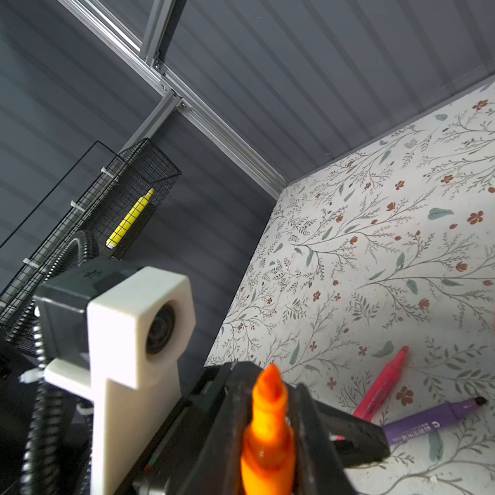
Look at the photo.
Prompt: Tell me the horizontal and vertical moves to align the end effector with the purple pen located at (x=434, y=417).
Response: 0.14 meters to the right, 0.14 meters down

Prompt: What distance is the orange pen located at (x=269, y=432) from the robot's fingertips?
Response: around 0.03 meters

Prompt: Still short of the purple pen located at (x=434, y=417) after the jaws advance 0.19 meters straight ahead?
Response: no

